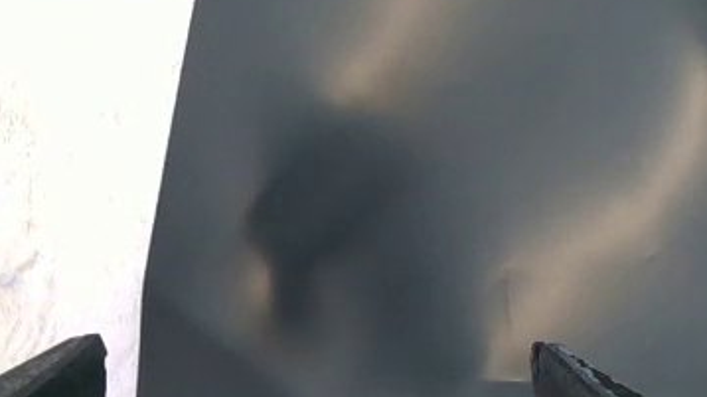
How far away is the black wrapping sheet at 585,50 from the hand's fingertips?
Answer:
4.7 inches
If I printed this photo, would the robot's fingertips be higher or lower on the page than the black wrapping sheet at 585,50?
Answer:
lower
